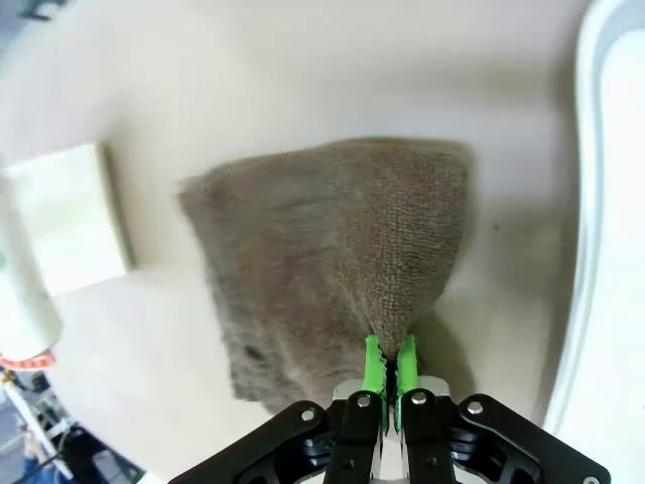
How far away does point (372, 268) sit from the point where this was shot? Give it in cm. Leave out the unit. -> 14.9
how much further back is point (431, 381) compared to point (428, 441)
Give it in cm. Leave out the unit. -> 3.2
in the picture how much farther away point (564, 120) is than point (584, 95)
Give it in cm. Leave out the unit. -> 2.4
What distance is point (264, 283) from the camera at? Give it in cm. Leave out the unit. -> 19.7
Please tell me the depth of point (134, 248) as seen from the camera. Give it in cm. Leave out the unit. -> 26.0
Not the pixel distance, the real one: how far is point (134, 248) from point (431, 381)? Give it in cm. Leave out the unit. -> 23.6
